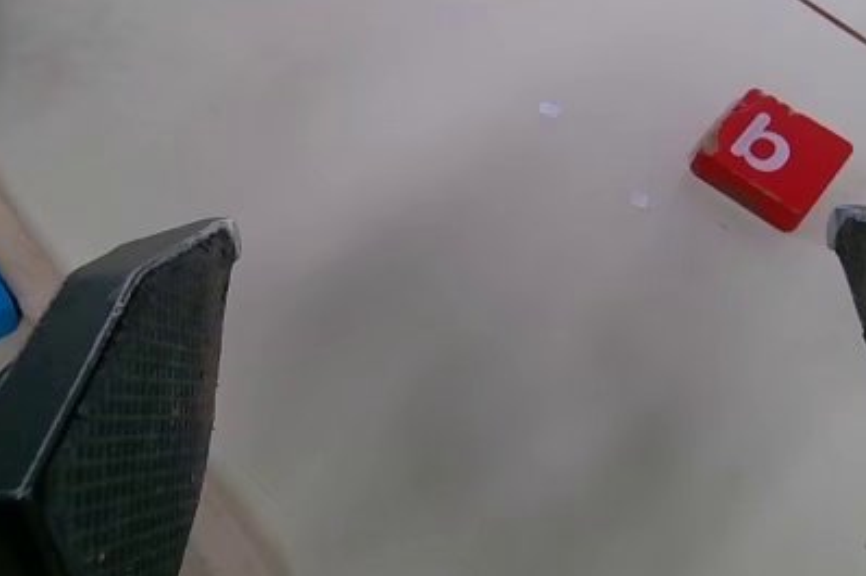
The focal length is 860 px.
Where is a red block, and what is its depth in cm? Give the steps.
Position in the image: (766, 155)
Edge pixels: (718, 124), (820, 190)
Apparent span = sqrt((820 - 718)**2 + (190 - 124)**2) = 121 px
True span ~ 3.0 cm
Distance from the camera = focal length * true span / apparent span = 860 * 3.0 / 121 = 21.3 cm
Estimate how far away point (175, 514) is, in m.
0.079
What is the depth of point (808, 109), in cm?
24.4
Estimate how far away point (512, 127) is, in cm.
22.9
